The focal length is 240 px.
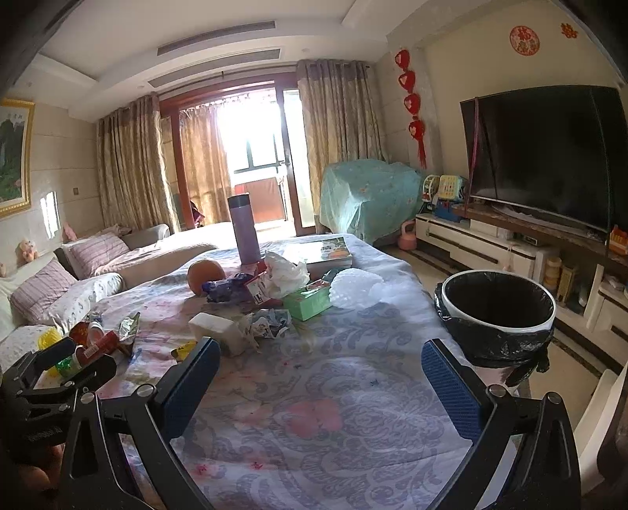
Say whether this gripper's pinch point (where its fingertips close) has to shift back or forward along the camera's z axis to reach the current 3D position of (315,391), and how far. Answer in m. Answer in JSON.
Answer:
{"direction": "forward", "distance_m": 0.091}

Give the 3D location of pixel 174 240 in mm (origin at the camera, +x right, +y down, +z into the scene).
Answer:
(-1179, -235, 1747)

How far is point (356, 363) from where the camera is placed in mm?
250

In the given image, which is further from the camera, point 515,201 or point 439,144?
point 439,144

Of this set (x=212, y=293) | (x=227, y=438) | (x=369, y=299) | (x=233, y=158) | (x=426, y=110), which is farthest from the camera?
(x=233, y=158)

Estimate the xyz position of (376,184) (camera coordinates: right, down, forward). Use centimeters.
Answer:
(47.9, -70.2, 188.8)

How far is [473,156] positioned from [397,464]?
1.617 meters

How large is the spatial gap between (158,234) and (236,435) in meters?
2.225

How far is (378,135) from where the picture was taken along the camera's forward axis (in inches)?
91.87

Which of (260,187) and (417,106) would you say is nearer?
(417,106)

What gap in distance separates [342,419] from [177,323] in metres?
0.334

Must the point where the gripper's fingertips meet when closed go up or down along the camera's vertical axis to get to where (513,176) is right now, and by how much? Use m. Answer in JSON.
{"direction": "up", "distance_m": 0.574}

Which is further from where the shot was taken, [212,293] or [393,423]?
[212,293]

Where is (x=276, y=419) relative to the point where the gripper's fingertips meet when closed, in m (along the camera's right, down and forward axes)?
(-0.039, 0.101, 0.060)

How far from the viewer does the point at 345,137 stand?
2278 mm

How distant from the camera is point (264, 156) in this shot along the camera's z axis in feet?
10.171

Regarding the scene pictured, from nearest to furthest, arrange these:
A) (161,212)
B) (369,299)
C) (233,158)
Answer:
(369,299), (161,212), (233,158)

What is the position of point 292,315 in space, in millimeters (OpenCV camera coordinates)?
(-39, 69, 358)

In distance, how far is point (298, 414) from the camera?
0.640 feet

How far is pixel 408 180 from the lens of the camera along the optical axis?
5.869 ft

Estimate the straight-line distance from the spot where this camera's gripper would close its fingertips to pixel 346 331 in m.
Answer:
0.187

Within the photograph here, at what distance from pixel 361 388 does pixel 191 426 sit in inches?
6.88

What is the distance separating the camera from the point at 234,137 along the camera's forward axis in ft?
9.364

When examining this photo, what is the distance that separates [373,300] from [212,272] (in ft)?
1.103

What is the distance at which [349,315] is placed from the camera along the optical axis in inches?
13.43

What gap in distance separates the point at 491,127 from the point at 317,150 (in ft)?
5.538

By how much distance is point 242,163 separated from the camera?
304.5 centimetres
